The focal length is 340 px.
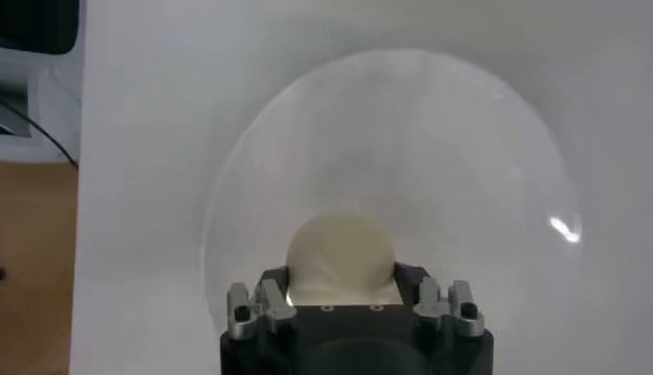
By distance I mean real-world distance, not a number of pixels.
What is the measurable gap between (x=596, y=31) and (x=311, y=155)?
290 millimetres

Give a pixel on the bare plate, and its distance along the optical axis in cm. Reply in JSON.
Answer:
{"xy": [409, 132], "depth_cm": 28.2}

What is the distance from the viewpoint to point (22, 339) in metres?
0.83

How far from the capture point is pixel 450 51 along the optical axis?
0.29 metres

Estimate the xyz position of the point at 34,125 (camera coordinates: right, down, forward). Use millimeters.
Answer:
(-589, -125, 693)

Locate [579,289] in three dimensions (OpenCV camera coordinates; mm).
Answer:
(239, 96, 318)

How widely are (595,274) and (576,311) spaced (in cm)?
4.0

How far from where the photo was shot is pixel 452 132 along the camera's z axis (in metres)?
0.28

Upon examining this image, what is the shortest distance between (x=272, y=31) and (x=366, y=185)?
14.1 cm

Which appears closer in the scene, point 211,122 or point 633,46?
point 211,122

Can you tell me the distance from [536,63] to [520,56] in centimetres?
1.8

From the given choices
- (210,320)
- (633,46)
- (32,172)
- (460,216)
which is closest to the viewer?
(210,320)

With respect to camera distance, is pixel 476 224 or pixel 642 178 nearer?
pixel 476 224

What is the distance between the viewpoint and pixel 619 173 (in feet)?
1.06

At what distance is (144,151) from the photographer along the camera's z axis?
254mm

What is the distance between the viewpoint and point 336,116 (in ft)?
0.86

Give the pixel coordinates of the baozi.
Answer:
(339,250)

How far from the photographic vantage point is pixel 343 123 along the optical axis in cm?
26.7

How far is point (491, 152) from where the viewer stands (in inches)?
11.38
